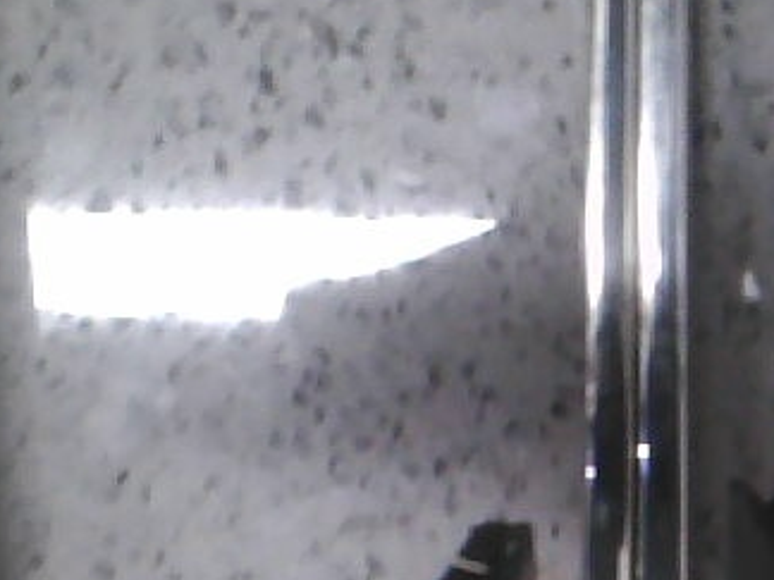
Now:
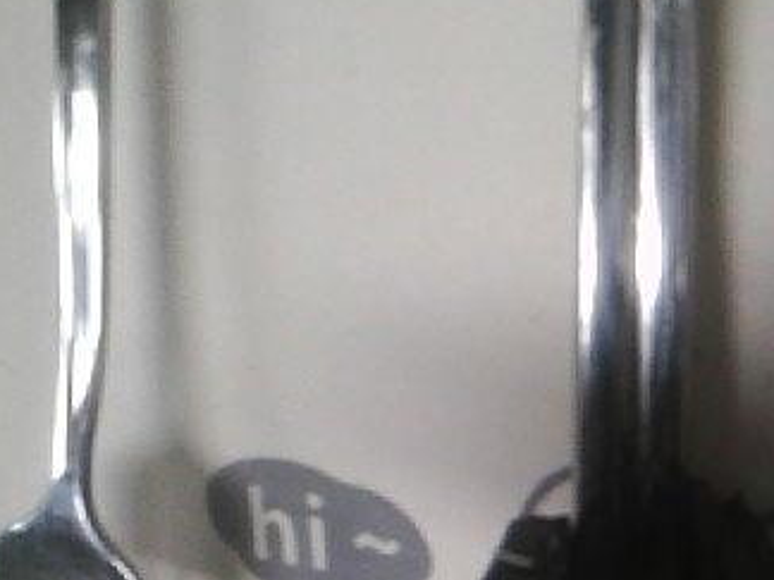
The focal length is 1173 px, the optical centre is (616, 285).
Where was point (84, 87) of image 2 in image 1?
out of view
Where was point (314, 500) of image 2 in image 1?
out of view
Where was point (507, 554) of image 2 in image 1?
on the gripper
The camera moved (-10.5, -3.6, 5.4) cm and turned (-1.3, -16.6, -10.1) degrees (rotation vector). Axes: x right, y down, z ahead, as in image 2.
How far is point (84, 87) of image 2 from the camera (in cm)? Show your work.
Same point in image 1: out of view, so can't triangulate
Depth ≈ 14.3 cm
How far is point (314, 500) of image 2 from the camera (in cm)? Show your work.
Same point in image 1: out of view, so can't triangulate
Depth ≈ 14.5 cm
